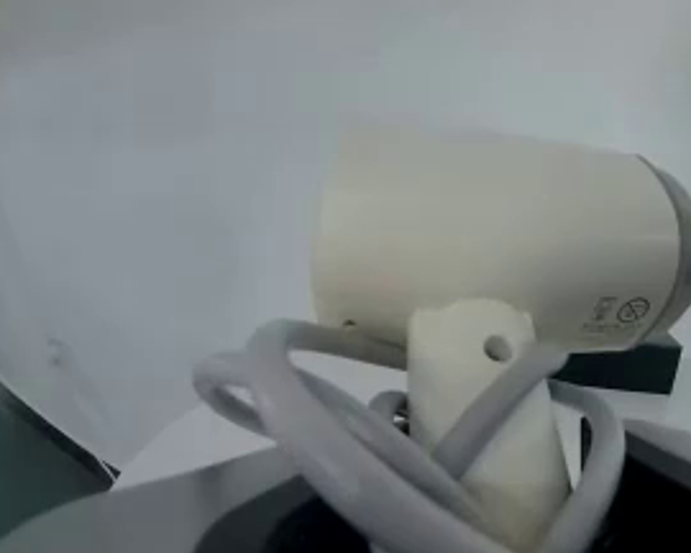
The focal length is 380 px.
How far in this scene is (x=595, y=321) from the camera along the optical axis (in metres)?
0.091

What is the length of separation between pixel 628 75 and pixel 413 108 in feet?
1.142

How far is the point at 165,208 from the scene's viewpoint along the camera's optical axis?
849 millimetres

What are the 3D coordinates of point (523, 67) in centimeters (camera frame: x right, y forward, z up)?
(25.2, 49.5, 32.3)

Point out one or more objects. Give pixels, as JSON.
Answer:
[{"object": "white cord", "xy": [354, 464]}]

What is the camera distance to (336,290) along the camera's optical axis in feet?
0.325

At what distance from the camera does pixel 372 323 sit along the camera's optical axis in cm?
10.2

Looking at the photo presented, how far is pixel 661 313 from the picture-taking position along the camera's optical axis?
86 mm

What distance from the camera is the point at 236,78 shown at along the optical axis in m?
0.729

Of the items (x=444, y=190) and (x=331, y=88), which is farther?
(x=331, y=88)

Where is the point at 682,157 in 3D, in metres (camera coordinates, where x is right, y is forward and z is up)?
(0.483, 0.405, 0.176)

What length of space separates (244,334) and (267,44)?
1.785 feet

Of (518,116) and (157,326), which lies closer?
(518,116)

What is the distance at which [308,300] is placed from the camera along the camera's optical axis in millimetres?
716

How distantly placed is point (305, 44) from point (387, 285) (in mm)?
702

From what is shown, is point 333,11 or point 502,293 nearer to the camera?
point 502,293

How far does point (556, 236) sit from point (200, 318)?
33.05 inches

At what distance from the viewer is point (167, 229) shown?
853 millimetres
